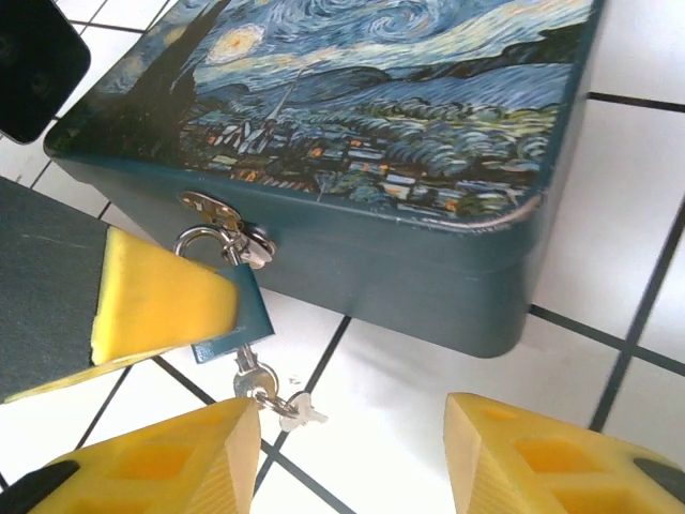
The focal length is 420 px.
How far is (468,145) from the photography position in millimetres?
96

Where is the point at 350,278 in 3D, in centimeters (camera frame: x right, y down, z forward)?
(0.3, 0.6, 13.8)

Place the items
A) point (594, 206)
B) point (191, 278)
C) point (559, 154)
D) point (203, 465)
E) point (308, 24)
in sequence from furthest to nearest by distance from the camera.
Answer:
point (594, 206), point (308, 24), point (191, 278), point (559, 154), point (203, 465)

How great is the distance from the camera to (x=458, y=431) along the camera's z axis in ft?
0.270

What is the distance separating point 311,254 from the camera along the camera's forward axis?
13.2 centimetres

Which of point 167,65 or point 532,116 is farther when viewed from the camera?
point 167,65

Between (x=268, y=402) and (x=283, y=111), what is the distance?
8.7 centimetres

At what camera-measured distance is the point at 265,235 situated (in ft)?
0.429

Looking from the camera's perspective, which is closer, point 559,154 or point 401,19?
point 559,154

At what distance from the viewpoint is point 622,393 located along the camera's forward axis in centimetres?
14.0

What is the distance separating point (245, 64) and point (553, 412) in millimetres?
159

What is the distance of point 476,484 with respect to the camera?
0.237 ft

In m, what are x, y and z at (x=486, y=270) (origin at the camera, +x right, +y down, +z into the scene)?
(0.034, 0.002, 0.098)

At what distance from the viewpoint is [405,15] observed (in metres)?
0.127

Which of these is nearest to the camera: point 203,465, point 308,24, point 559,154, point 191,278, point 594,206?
point 203,465

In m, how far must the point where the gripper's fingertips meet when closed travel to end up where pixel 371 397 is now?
0.081

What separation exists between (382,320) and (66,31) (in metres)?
0.148

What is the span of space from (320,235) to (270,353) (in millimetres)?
98

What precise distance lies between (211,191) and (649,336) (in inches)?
5.93

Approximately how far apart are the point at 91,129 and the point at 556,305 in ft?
0.599

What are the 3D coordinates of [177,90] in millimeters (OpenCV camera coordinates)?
(-58, -60, 147)

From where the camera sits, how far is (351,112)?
11.3 cm

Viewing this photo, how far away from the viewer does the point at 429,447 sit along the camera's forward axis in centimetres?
15.6

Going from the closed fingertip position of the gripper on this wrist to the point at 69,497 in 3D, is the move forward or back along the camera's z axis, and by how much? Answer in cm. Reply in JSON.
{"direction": "back", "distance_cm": 3.7}

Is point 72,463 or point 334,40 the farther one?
point 334,40

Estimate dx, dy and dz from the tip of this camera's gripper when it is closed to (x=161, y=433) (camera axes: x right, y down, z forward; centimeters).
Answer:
(-3.4, -0.4, -2.0)

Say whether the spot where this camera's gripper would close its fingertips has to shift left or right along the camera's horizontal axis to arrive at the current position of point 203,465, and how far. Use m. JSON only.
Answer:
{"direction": "left", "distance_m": 0.023}
